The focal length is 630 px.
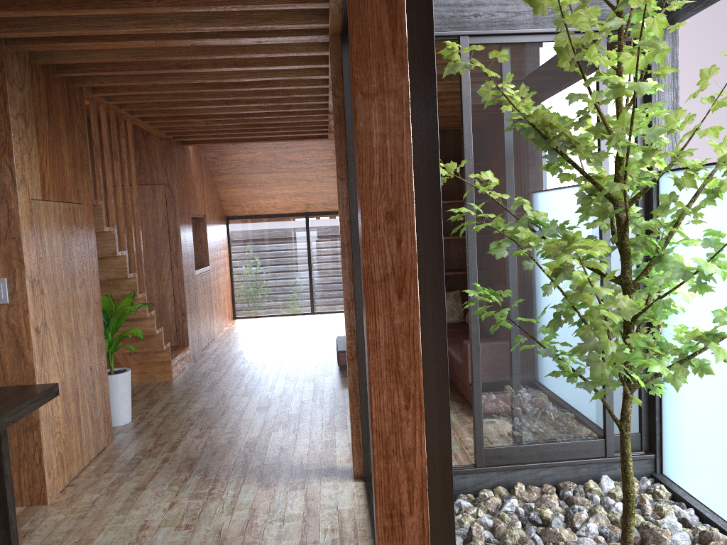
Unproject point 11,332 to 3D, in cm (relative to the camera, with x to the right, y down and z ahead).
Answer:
(-180, 28, 313)

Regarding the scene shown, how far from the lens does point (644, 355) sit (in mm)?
2673

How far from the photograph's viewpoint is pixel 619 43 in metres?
2.25

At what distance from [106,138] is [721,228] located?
3938mm

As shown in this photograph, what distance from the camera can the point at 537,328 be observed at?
3.37 metres

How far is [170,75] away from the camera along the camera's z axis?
3.93 m

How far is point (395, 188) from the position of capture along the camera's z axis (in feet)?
3.77

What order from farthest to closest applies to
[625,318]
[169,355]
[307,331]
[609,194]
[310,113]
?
1. [307,331]
2. [169,355]
3. [310,113]
4. [609,194]
5. [625,318]

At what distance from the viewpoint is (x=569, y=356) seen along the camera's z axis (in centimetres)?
242

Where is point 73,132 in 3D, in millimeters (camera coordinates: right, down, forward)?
(-1819, -871, 3811)

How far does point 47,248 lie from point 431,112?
9.39ft

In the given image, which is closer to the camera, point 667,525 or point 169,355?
point 667,525

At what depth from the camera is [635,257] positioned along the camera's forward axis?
2.35 metres

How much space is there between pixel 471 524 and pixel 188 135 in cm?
486

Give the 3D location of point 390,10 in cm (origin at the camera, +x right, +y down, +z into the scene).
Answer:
(3, -47, 112)

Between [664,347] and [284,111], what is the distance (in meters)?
3.67

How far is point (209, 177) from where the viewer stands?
8190 millimetres

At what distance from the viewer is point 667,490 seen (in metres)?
3.25

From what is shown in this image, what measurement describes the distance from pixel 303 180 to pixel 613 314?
7.15 metres

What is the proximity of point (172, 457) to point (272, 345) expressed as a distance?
3433 millimetres

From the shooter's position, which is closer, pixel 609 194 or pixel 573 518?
pixel 609 194

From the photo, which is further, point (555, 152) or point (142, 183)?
point (142, 183)

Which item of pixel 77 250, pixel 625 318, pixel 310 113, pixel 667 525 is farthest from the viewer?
pixel 310 113
